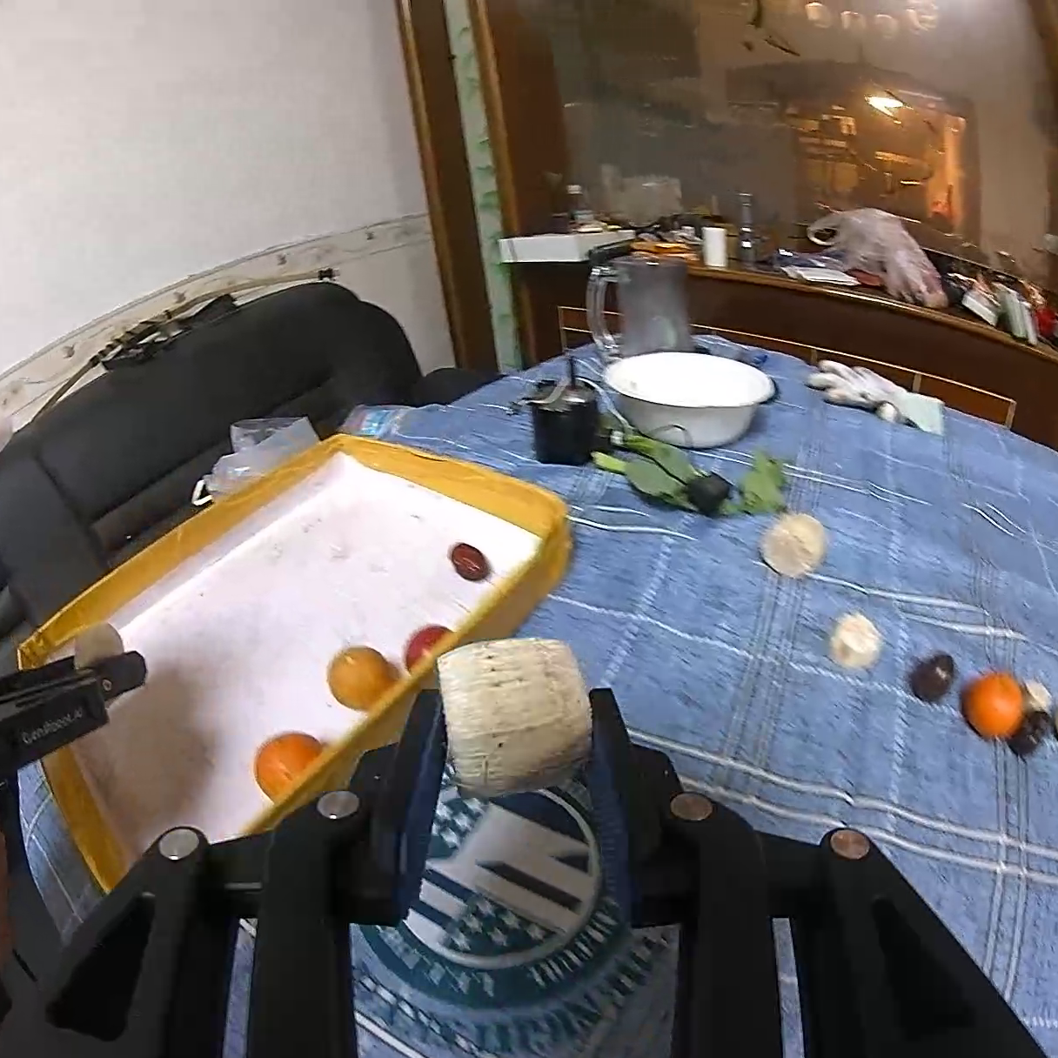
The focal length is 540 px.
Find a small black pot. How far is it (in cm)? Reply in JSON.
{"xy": [565, 425], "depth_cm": 41.2}
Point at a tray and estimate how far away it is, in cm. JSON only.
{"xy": [552, 538], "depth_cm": 29.9}
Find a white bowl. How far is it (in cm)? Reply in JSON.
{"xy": [692, 385], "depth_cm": 48.0}
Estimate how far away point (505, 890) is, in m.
0.183
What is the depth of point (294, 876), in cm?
5.7
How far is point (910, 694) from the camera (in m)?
0.217
